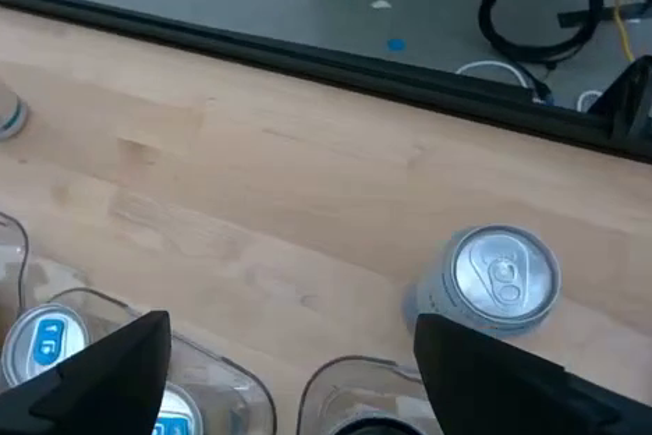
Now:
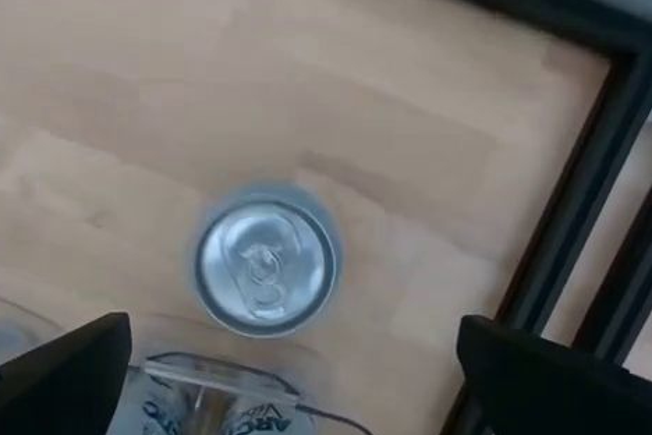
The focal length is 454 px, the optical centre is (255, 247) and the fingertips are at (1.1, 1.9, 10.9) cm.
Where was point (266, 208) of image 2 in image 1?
[498, 230]
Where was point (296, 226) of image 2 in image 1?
[522, 242]
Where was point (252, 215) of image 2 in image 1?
[487, 236]
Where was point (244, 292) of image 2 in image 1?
[490, 289]
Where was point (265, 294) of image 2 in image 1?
[507, 291]
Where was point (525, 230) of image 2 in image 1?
out of view
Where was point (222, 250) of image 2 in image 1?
[470, 259]
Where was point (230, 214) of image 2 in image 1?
[470, 237]
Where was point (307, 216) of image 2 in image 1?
[528, 236]
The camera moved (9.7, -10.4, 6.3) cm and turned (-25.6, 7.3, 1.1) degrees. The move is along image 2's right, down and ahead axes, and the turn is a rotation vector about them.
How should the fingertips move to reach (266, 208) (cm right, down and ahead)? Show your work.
Same point in image 1: (498, 230)
Lens distortion: small
Corrected for the turn = (498, 230) rotated by (25.6, -7.3, -1.1) degrees = (450, 11)
Disparity in y = 11 - 208 = -197 px
Pixels from centre = 11 - 247 = -236 px
Depth = (focal length * move down - pixels from centre * move ahead) / disparity = (454 * (-10.4) - (-236) * 6.3) / (-197) = (-4721.6 - (-1486.8)) / (-197) = -3234.8 / (-197) = 16.4 cm
Right of the camera = (x - centre x) * depth / focal length = (266 - 255) * 16.4 / 454 = 0.4 cm
Down from the camera = (y - centre y) * depth / focal length = (208 - 247) * 16.4 / 454 = -1.4 cm
From the fingertips = (right, down, depth) - fingertips = (0.4, -1.4, 16.4) - (1.1, 1.9, 10.9) = (-0.7, -3.3, 5.5) cm
Between the fingers? no
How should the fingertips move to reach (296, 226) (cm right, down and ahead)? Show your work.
Same point in image 1: (522, 242)
Lens distortion: small
Corrected for the turn = (522, 242) rotated by (25.6, -7.3, -1.1) degrees = (471, 26)
Disparity in y = 26 - 226 = -200 px
Pixels from centre = 26 - 247 = -221 px
Depth = (focal length * move down - pixels from centre * move ahead) / disparity = (454 * (-10.4) - (-221) * 6.3) / (-200) = (-4721.6 - (-1392.3)) / (-200) = -3329.3 / (-200) = 16.6 cm
Right of the camera = (x - centre x) * depth / focal length = (296 - 255) * 16.6 / 454 = 1.5 cm
Down from the camera = (y - centre y) * depth / focal length = (226 - 247) * 16.6 / 454 = -0.8 cm
From the fingertips = (right, down, depth) - fingertips = (1.5, -0.8, 16.6) - (1.1, 1.9, 10.9) = (0.4, -2.7, 5.7) cm
Between the fingers? no
